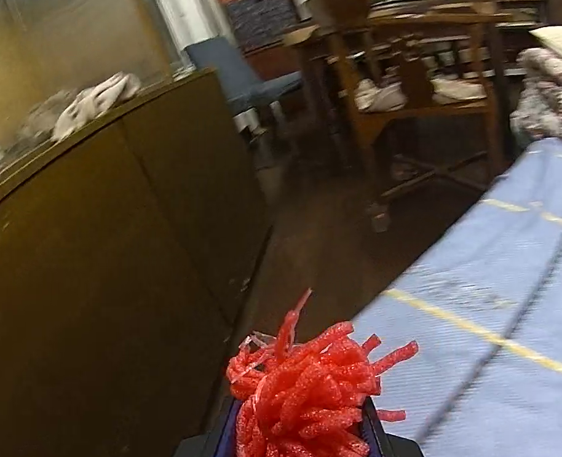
Query: The spot at [265, 270] or the spot at [126, 299], which one's closer?
Result: the spot at [126, 299]
Query: Depth estimate for the spot at [280, 364], please. I need it in centimeters.
Result: 10.9 centimetres
Query: Which object, the spot at [328, 214] or the spot at [534, 106], has more distance to the camera?
Result: the spot at [328, 214]
Query: The spot at [279, 294] and the spot at [285, 208]: which is further from the camera?
Result: the spot at [285, 208]
Query: Could you work out the distance between the spot at [280, 364] and the spot at [534, 106] in centimeters?
Result: 121.0 centimetres
